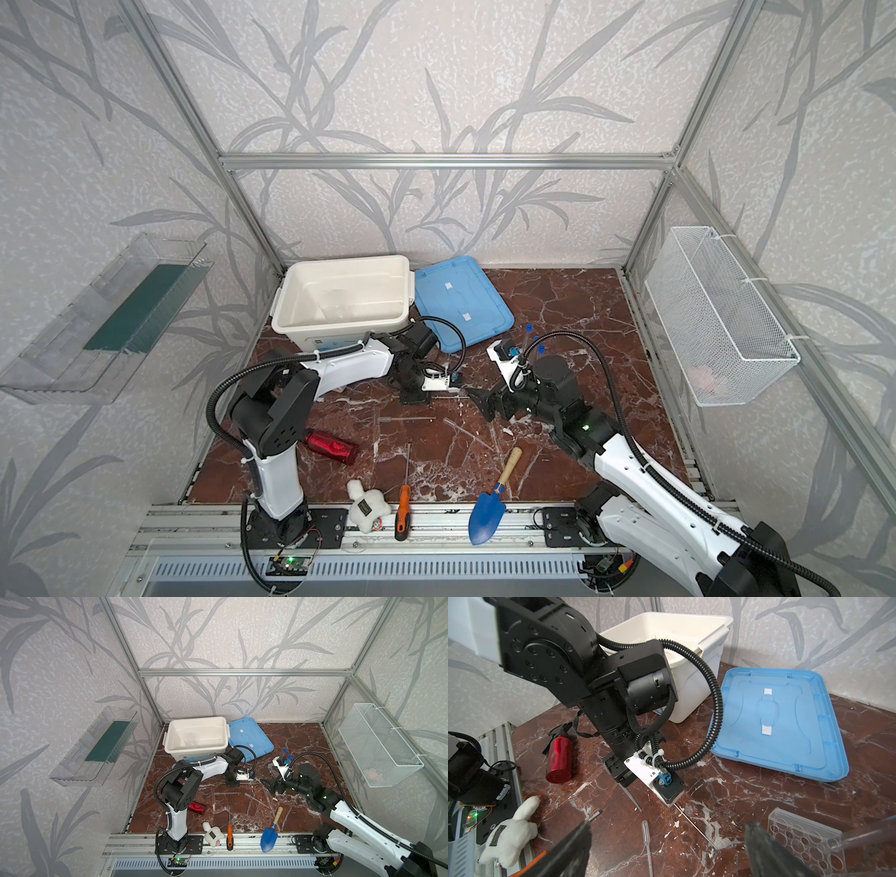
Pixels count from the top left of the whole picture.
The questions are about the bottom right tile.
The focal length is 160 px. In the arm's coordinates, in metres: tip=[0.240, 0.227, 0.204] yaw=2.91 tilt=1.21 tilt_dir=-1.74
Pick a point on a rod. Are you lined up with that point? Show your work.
Rod: at (695, 826)
Where the gripper would land if lowered straight down: (686, 866)
Error right in the picture ≈ 0.020 m
Error up in the picture ≈ 0.051 m
Picture right, in the arm's axes = (cos(yaw), sin(yaw)) = (cos(2.91), sin(2.91)) = (-0.973, 0.230)
Picture up, in the arm's axes = (-sin(yaw), cos(yaw)) = (-0.230, -0.973)
Move = error right × picture right + error up × picture up = 0.020 × (-0.973, 0.230) + 0.051 × (-0.230, -0.973) = (-0.031, -0.045) m
New position = tip + move = (0.240, 0.227) + (-0.031, -0.045) = (0.209, 0.182) m
Distance to move = √((-0.031)² + (-0.045)²) = 0.055 m
Lined up (within 0.02 m)? 0.055 ≥ 0.02, so no
